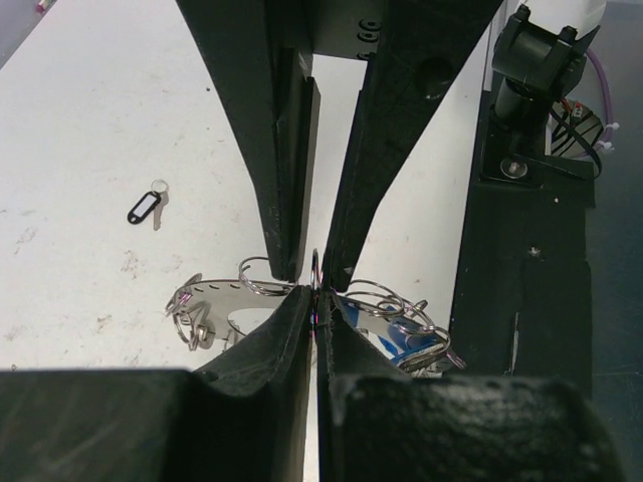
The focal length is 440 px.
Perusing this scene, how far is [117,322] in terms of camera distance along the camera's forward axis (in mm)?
458

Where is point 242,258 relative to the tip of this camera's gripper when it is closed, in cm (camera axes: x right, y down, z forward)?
(-8.5, 0.1, 33.2)

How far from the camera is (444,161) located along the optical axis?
519 mm

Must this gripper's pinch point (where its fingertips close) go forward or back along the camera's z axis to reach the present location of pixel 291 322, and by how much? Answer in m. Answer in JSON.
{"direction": "back", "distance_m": 0.043}

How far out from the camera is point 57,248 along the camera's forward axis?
0.506 metres

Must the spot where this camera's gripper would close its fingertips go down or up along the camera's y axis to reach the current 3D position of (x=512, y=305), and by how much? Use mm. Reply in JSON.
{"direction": "down", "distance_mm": 46}

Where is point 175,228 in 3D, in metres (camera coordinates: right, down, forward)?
(-0.169, -0.015, 0.506)

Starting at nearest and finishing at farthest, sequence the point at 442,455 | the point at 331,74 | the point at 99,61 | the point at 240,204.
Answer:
the point at 442,455 < the point at 240,204 < the point at 331,74 < the point at 99,61

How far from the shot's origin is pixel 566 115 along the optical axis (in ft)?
1.751

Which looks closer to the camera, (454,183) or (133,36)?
(454,183)

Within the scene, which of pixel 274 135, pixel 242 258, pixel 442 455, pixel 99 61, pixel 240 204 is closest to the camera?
pixel 442 455

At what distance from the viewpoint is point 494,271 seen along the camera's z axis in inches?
17.53

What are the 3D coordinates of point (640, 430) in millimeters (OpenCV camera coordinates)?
(283, 168, 372)

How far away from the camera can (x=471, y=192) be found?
0.493m

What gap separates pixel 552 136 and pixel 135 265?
1.692ft

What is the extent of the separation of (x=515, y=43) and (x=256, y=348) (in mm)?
440

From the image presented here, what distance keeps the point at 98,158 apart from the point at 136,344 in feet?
0.864

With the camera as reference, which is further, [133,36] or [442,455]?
[133,36]

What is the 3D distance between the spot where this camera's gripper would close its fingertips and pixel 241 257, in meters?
0.343

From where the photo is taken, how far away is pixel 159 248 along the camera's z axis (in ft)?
1.624

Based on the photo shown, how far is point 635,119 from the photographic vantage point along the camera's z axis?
1.717 ft

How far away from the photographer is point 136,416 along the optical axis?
0.032 meters

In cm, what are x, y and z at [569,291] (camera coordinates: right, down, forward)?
(24.9, 5.1, 42.8)

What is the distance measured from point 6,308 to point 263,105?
0.511 metres

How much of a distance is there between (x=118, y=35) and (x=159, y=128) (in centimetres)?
21.8

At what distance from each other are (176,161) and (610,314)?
51.6 cm

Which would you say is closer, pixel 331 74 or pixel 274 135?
pixel 274 135
